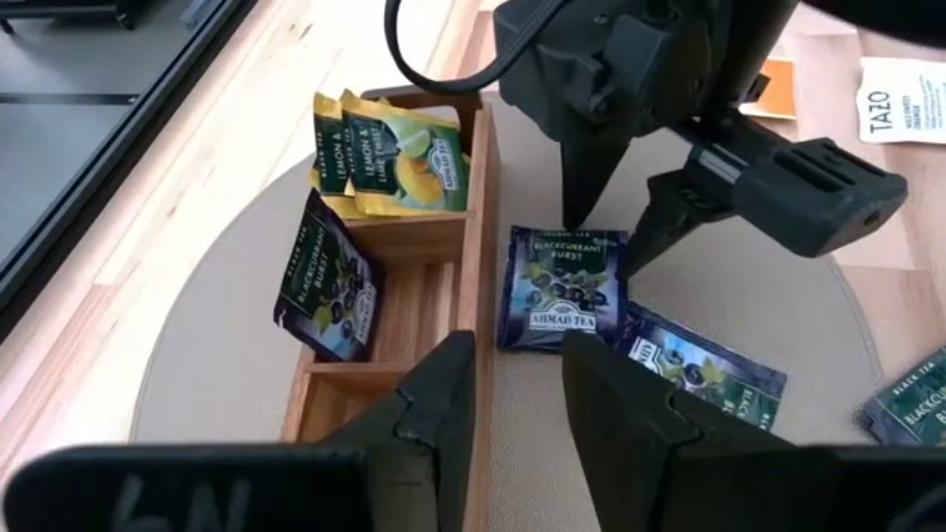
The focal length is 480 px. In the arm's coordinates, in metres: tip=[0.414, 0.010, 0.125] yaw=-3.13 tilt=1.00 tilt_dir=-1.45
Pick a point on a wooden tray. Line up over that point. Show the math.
Wooden tray: at (476, 222)
Spot straight below the gripper: (546, 484)
Offset right in the picture ≈ -0.023 m
Offset up in the picture ≈ 0.108 m
Picture right, in the arm's axes = (cos(yaw), sin(yaw)) = (cos(-3.13), sin(-3.13)) = (-1.000, -0.012)
Picture up, in the arm's axes = (-sin(yaw), cos(yaw)) = (0.012, -1.000)
Move = offset right * picture right + offset up * picture up = -0.023 * (-1.000, -0.012) + 0.108 * (0.012, -1.000) = (0.024, -0.108) m
Goal = tip + move = (0.414, 0.010) + (0.024, -0.108) = (0.438, -0.098) m
Distance to move = sqrt(0.024^2 + (-0.108)^2) = 0.111 m
Lined up to begin with (within 0.02 m)? 0.111 >= 0.02, so no
